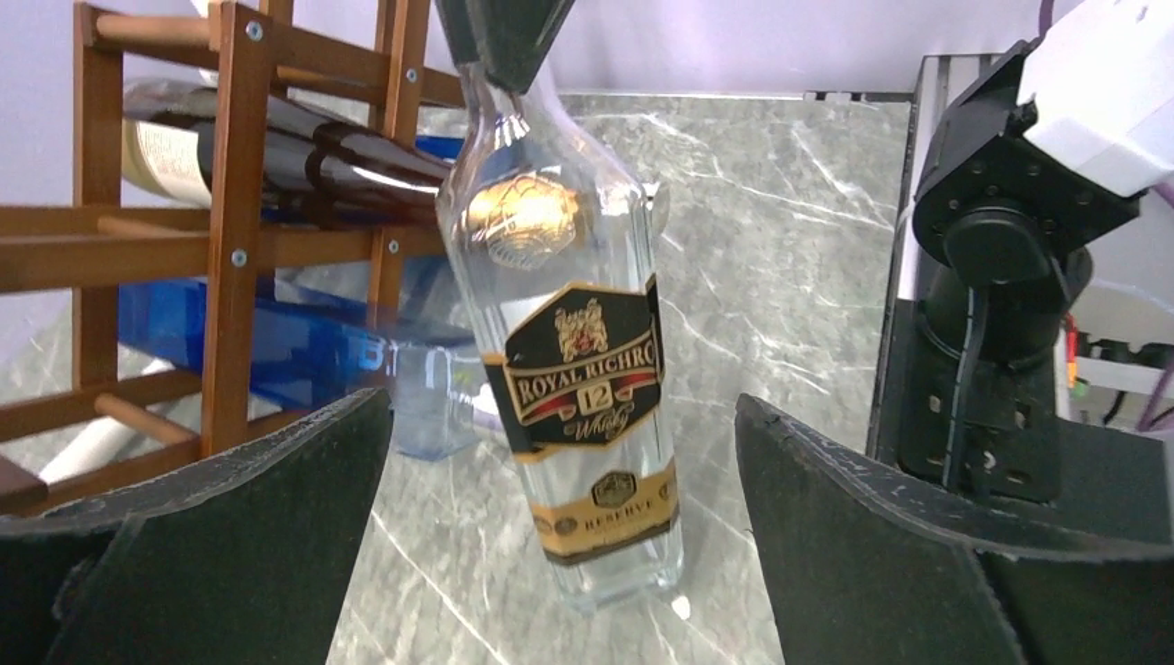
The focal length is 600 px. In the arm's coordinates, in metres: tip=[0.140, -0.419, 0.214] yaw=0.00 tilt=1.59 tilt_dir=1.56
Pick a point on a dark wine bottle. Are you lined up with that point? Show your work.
Dark wine bottle: pixel (339, 172)
Spot straight below the gripper: (658, 622)
Error right in the picture ≈ -0.135 m
Error up in the picture ≈ 0.184 m
Picture right, in the arm's axes = (cos(yaw), sin(yaw)) = (cos(0.00), sin(0.00)) = (1.000, 0.000)
Picture up, in the arm's axes = (-sin(yaw), cos(yaw)) = (0.000, 1.000)
Move = error right · picture right + error up · picture up = -0.135 · (1.000, 0.000) + 0.184 · (0.000, 1.000) = (-0.135, 0.184) m
Target = tip + move = (0.140, -0.419) + (-0.135, 0.184) = (0.005, -0.235) m
Distance to move = √((-0.135)² + 0.184²) = 0.228 m
Lined up (within 0.02 m)? 0.228 ≥ 0.02, so no
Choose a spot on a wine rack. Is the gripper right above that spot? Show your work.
Wine rack: pixel (92, 245)
Spot straight below the gripper: (658, 622)
Error right in the picture ≈ -0.197 m
Error up in the picture ≈ 0.098 m
Picture right, in the arm's axes = (cos(yaw), sin(yaw)) = (cos(0.00), sin(0.00)) = (1.000, 0.000)
Picture up, in the arm's axes = (-sin(yaw), cos(yaw)) = (0.000, 1.000)
Move = error right · picture right + error up · picture up = -0.197 · (1.000, 0.000) + 0.098 · (0.000, 1.000) = (-0.197, 0.098) m
Target = tip + move = (0.140, -0.419) + (-0.197, 0.098) = (-0.057, -0.321) m
Distance to move = √((-0.197)² + 0.098²) = 0.220 m
Lined up (within 0.02 m)? 0.220 ≥ 0.02, so no
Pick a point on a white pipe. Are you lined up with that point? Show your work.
White pipe: pixel (96, 446)
Spot straight below the gripper: (658, 622)
Error right in the picture ≈ -0.387 m
Error up in the picture ≈ 0.126 m
Picture right, in the arm's axes = (cos(yaw), sin(yaw)) = (cos(0.00), sin(0.00)) = (1.000, 0.000)
Picture up, in the arm's axes = (-sin(yaw), cos(yaw)) = (0.000, 1.000)
Move = error right · picture right + error up · picture up = -0.387 · (1.000, 0.000) + 0.126 · (0.000, 1.000) = (-0.387, 0.126) m
Target = tip + move = (0.140, -0.419) + (-0.387, 0.126) = (-0.247, -0.293) m
Distance to move = √((-0.387)² + 0.126²) = 0.407 m
Lined up (within 0.02 m)? 0.407 ≥ 0.02, so no
